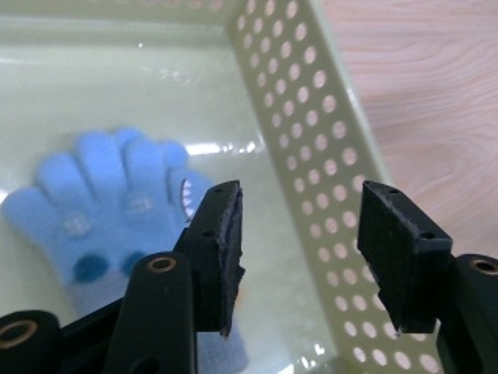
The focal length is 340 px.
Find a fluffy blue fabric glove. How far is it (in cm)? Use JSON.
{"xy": [106, 211], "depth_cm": 16.0}
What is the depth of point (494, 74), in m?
0.422
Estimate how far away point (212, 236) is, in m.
0.075
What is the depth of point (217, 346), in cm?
17.2
